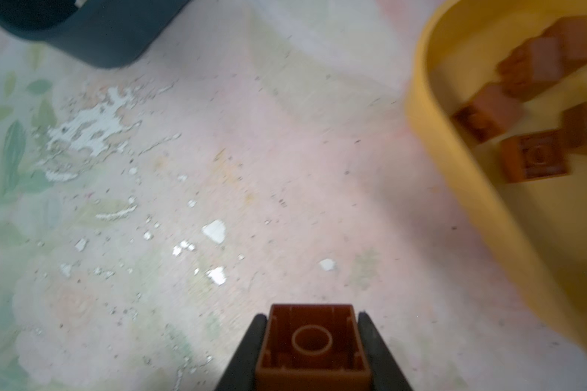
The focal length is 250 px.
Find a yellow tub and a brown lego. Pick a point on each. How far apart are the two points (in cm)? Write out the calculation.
Yellow tub: pixel (571, 232), depth ≈ 19.6 cm
Brown lego: pixel (492, 112), depth ≈ 17.6 cm
Gap in the image plane ≈ 11.2 cm
Depth gap = 19.6 − 17.6 = 2.0 cm
Straight-line distance = √(gap in the image plane² + depth gap²) = √(11.2² + 2.0²) = 11.4 cm
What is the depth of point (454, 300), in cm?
19.9
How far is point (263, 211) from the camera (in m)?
0.218
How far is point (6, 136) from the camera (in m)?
0.245
